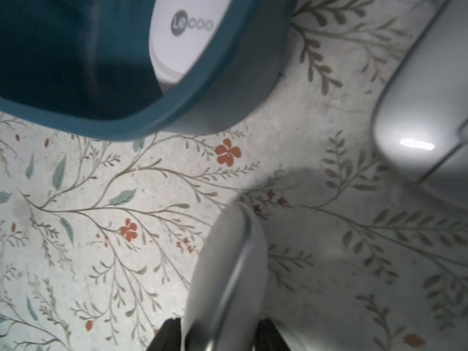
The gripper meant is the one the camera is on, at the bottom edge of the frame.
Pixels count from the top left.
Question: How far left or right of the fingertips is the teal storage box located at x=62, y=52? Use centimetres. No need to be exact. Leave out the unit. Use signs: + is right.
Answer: -10

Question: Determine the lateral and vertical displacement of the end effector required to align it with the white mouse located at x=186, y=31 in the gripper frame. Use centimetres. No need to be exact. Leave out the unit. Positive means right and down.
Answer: -2, -10

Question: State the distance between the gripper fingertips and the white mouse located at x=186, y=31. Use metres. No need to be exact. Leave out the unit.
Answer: 0.12

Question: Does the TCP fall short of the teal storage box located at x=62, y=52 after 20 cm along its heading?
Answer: no

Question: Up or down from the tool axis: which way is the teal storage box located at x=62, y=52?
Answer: up

